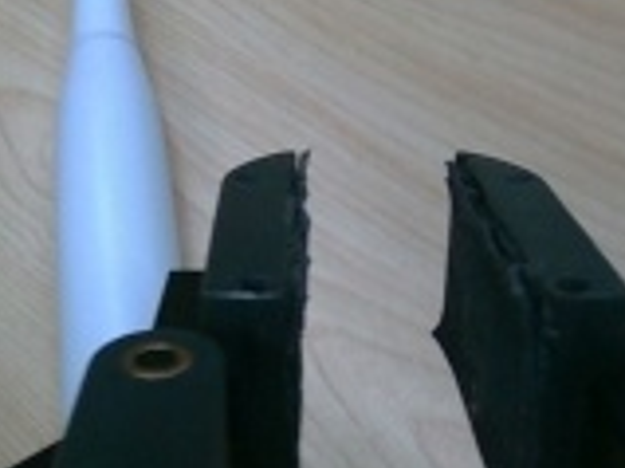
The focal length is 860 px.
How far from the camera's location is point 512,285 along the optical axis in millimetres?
81

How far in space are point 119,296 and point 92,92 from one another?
0.164 ft

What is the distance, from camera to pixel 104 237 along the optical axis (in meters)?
0.17

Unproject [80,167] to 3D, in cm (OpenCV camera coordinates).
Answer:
(-5.0, -1.5, 18.3)

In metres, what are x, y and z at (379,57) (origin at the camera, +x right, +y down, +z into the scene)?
(0.016, -0.043, 0.206)

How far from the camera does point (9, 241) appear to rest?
0.19 metres

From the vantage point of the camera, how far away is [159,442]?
0.204 ft

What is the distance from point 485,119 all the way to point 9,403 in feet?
0.39

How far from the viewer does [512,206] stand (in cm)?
9.1

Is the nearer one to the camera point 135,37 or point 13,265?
point 13,265

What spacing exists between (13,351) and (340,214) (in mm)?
75

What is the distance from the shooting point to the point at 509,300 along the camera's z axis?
0.268 feet

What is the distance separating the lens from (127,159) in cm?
18.3

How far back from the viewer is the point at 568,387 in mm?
76

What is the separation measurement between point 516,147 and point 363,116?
36 mm

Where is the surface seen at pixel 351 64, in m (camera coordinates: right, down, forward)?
(0.010, -0.041, 0.205)

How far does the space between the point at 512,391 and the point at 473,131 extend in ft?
0.40

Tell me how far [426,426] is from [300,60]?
0.298 ft

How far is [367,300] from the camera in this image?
0.592 feet
